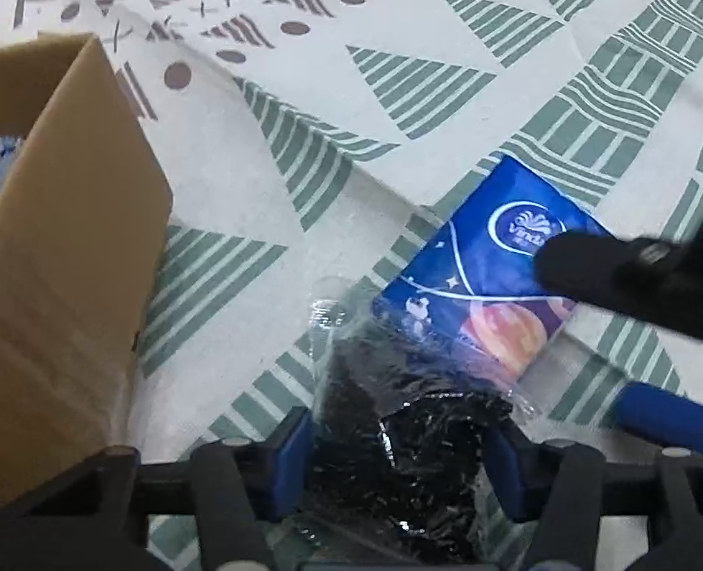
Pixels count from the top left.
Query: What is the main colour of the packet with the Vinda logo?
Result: The packet with the Vinda logo is mainly blue.
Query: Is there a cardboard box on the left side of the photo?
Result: Yes, there is.
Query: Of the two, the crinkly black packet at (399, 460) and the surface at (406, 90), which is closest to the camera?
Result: the crinkly black packet at (399, 460)
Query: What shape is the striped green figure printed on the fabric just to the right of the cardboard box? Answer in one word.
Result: Triangle
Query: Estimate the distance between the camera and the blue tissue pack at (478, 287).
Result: 159 mm
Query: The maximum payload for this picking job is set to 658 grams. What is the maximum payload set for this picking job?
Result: The maximum payload is set to 658 grams.
